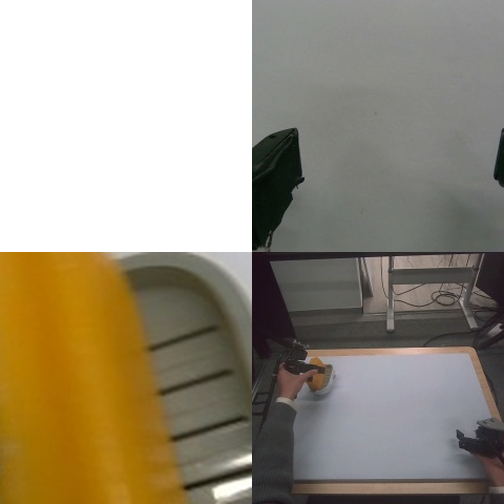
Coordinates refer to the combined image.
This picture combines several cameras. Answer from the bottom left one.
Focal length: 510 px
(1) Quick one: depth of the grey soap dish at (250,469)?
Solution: 16cm
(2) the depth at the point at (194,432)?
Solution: 17cm
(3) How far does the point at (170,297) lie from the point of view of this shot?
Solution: 18cm
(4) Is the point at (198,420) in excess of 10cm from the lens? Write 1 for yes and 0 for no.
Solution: 1
